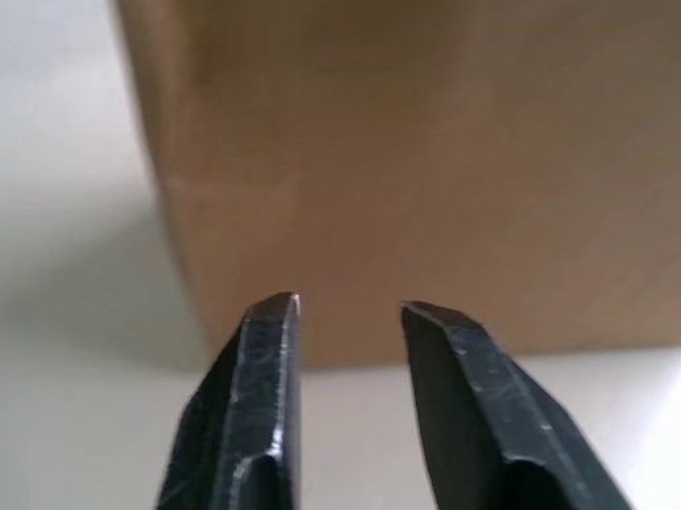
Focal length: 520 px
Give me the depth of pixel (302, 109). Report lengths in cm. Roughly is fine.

10 centimetres

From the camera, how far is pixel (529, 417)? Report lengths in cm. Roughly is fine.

7 centimetres

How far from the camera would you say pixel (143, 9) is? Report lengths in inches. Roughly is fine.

3 inches

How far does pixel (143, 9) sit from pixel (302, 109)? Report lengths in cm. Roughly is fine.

3 centimetres

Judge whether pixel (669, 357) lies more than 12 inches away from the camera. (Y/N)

N

